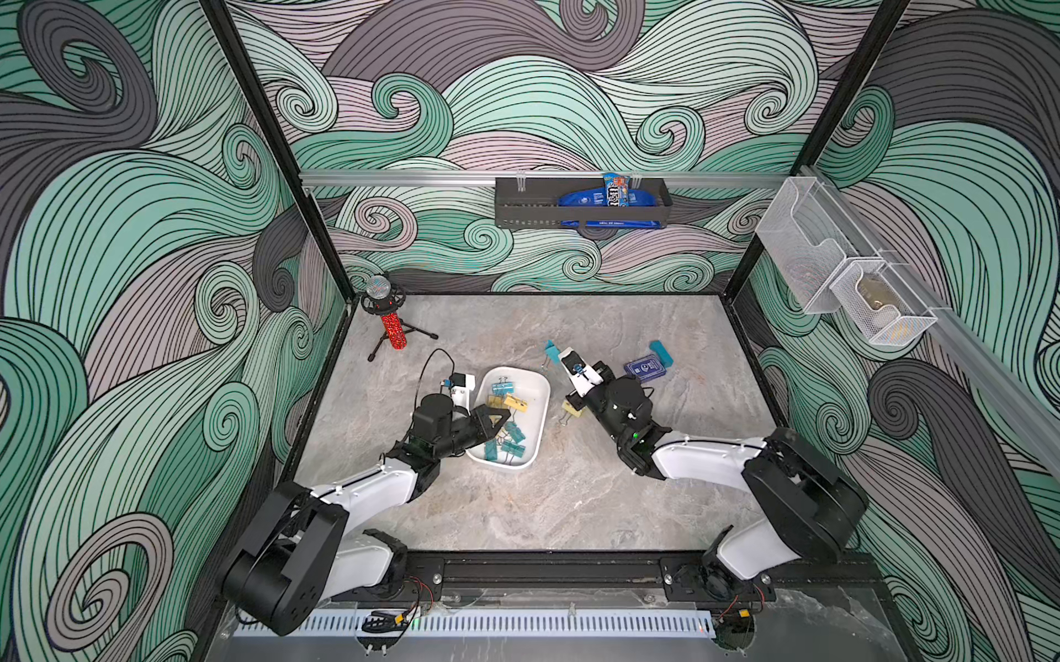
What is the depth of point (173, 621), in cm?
64.4
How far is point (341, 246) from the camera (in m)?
1.14
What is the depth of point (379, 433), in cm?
93.7
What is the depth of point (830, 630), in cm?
70.1
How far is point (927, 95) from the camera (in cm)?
67.6
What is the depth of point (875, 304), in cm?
67.3
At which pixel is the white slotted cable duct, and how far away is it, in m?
(323, 623), 0.710 m
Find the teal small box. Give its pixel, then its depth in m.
(665, 358), 1.066 m
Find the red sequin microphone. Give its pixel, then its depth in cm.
(382, 298), 87.6 cm
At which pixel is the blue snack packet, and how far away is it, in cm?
(616, 185), 92.1 cm
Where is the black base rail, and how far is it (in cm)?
(414, 576), 74.3 cm
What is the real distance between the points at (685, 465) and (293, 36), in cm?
102.6
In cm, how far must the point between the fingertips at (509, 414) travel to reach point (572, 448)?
18.7
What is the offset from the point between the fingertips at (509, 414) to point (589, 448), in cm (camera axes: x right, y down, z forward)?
18.1, 9.5, 7.1
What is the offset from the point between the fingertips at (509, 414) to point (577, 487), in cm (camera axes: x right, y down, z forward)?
14.7, 16.2, 1.5
